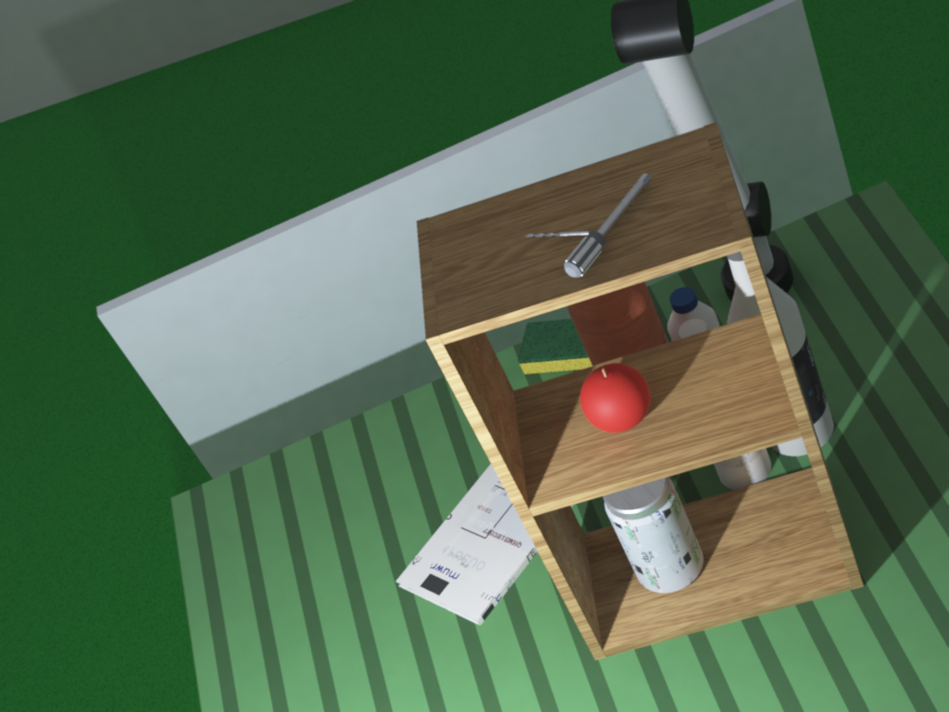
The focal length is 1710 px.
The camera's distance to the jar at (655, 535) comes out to 1.74 meters.
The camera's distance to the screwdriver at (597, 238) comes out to 1.46 meters.
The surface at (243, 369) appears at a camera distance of 2.41 meters.
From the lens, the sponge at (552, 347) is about 2.12 meters away.
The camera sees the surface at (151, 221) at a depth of 3.97 meters.
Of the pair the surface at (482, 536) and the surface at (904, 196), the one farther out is the surface at (904, 196).
